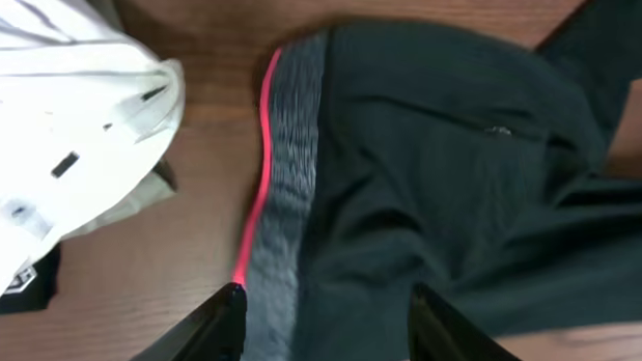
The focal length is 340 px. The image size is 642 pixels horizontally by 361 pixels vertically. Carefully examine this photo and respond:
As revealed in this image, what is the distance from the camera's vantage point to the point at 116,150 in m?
0.171

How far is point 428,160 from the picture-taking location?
29.7cm

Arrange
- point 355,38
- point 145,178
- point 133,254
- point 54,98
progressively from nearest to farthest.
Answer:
point 54,98
point 145,178
point 133,254
point 355,38

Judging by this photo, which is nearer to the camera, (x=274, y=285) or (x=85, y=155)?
(x=85, y=155)

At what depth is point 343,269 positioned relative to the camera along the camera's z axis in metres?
0.270

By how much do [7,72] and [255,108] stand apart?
0.486 feet

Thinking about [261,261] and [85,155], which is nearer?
[85,155]

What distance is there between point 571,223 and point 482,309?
0.406 ft

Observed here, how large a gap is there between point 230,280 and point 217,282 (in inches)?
0.39

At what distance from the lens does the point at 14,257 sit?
14.9 cm

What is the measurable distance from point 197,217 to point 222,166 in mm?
43

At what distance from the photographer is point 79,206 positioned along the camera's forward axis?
6.66 inches

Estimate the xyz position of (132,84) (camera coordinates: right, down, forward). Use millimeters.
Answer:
(-95, -48, 168)

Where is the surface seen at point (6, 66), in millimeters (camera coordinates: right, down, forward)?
(-137, -49, 145)

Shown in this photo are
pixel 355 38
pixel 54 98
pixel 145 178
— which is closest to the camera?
pixel 54 98

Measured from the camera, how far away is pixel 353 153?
280 mm

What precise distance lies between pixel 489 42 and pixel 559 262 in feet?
0.701

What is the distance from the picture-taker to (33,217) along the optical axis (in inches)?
6.00

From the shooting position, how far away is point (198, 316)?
0.233 ft

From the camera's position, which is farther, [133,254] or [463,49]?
[463,49]

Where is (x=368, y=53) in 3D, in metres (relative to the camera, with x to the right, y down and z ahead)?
(0.040, -0.107, 0.284)

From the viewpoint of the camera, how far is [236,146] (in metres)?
0.263

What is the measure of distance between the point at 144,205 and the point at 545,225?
0.344 metres
